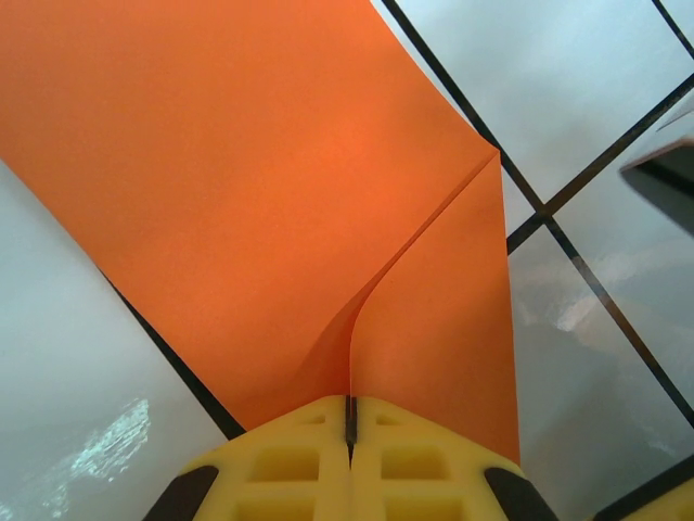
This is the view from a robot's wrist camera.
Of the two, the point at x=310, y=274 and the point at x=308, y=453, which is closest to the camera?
the point at x=308, y=453

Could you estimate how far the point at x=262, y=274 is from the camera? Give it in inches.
around 3.8 in

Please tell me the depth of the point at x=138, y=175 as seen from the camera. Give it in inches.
around 3.7 in

